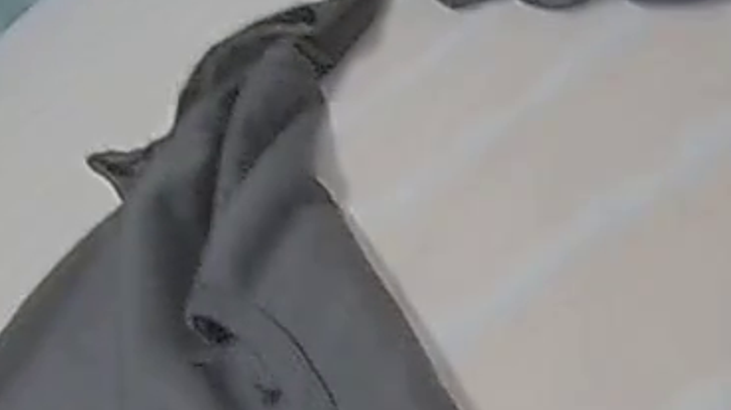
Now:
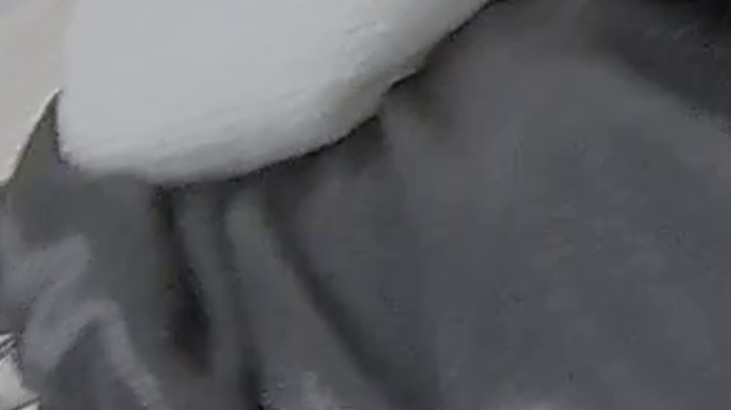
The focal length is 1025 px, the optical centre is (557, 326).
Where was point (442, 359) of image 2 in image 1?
out of view
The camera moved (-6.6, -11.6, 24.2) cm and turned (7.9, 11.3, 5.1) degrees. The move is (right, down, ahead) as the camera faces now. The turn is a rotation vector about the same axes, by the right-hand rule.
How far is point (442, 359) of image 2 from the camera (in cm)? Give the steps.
Match in image 1: out of view, so can't triangulate
Depth: about 10.6 cm
